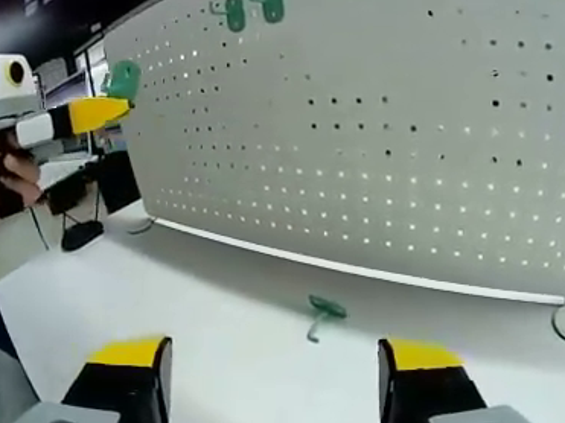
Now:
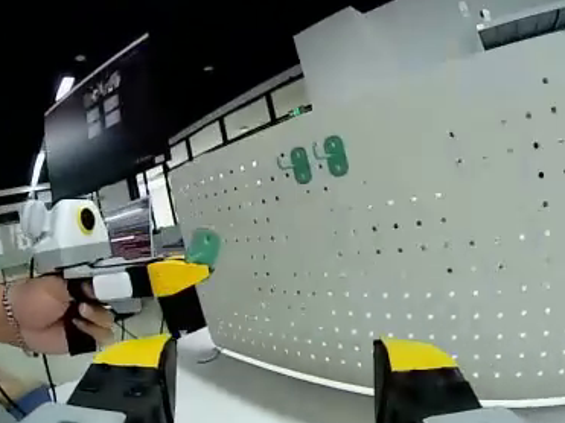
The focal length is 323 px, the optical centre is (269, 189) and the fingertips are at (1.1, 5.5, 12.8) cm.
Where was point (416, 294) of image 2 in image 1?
[349, 150]
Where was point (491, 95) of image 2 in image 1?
out of view
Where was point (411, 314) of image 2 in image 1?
[344, 172]
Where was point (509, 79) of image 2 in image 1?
out of view
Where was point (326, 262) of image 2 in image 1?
[258, 115]
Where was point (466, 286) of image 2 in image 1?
[404, 146]
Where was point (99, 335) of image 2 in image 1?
[26, 191]
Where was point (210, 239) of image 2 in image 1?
[130, 71]
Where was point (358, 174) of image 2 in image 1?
[294, 21]
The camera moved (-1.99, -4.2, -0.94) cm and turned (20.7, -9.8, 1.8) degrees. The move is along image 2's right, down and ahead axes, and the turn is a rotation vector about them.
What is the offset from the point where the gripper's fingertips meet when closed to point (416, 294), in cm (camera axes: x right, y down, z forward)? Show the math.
In image 1: (349, 150)
Lens distortion: too large to triangulate
Estimated depth ≈ 30.3 cm
Right of the camera ≈ 15.5 cm
Down from the camera ≈ 11.1 cm
From the fingertips = (right, down, depth) − fingertips = (15.5, 11.1, 30.3) − (1.1, 5.5, 12.8) = (14.4, 5.6, 17.5) cm
Would the fingertips close on that exact spot? no
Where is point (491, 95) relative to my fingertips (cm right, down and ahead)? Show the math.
In image 1: out of view, so can't triangulate
Estimated depth ≈ 22.6 cm
Right of the camera ≈ 19.4 cm
Down from the camera ≈ -8.3 cm
From the fingertips = (right, down, depth) − fingertips = (19.4, -8.3, 22.6) − (1.1, 5.5, 12.8) = (18.3, -13.8, 9.8) cm
Would the fingertips close on that exact spot? no
